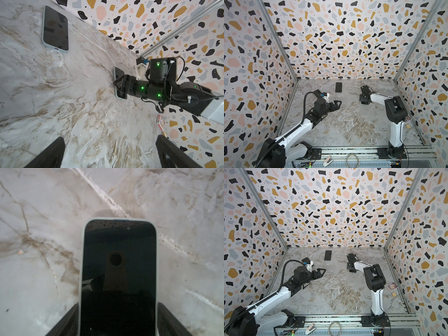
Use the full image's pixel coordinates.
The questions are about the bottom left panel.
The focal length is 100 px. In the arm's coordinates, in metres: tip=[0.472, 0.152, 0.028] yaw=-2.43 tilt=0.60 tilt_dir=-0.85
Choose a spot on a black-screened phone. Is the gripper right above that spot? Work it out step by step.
Black-screened phone: pixel (118, 264)
Spot straight below the gripper: (117, 308)
Error right in the image ≈ 0.001 m
Error up in the image ≈ 0.040 m
Image right, in the arm's axes = (cos(yaw), sin(yaw)) = (cos(-2.43), sin(-2.43)) = (-0.757, -0.653)
Image up, in the arm's axes = (-sin(yaw), cos(yaw)) = (0.653, -0.757)
Move = error right * image right + error up * image up = 0.001 * (-0.757, -0.653) + 0.040 * (0.653, -0.757) = (0.025, -0.031) m
New position = tip + move = (0.472, 0.152) + (0.025, -0.031) = (0.497, 0.121) m
Length of the move = sqrt(0.025^2 + (-0.031)^2) = 0.040 m
Lined up (within 0.02 m)? 0.040 >= 0.02, so no
